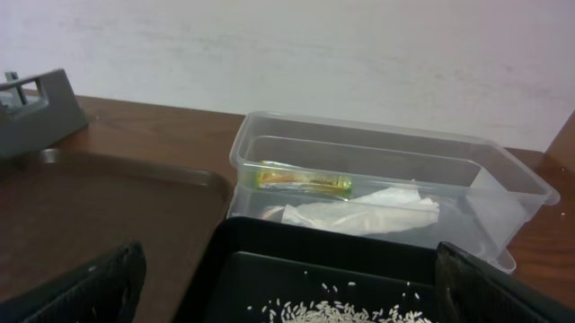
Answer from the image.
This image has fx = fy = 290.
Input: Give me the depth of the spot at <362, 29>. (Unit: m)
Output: 0.528 m
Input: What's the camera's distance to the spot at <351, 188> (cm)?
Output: 37.7 cm
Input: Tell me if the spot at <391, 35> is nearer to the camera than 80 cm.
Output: yes
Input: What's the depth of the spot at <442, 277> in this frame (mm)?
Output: 87 mm
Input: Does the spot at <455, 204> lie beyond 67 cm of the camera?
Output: no
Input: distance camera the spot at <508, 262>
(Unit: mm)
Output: 321 mm
